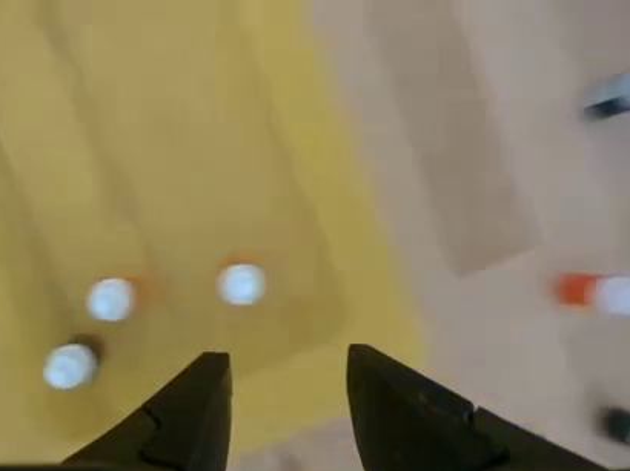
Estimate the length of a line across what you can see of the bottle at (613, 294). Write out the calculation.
Real size ≈ 1.7 cm
Edge pixels: (612, 314), (615, 277)
Size in the image = √((615 − 612)² + (314 − 277)²) = 37 px
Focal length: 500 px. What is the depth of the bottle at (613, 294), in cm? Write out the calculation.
Distance from the camera = focal length × real size ÷ size in the image = 500 × 1.7 ÷ 37 = 23.0 cm
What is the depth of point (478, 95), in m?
0.25
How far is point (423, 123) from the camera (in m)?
0.25
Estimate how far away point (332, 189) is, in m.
0.25
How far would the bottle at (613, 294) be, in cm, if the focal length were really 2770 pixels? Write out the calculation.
Distance from the camera = focal length × real size ÷ size in the image = 2770 × 1.7 ÷ 37 = 127.3 cm
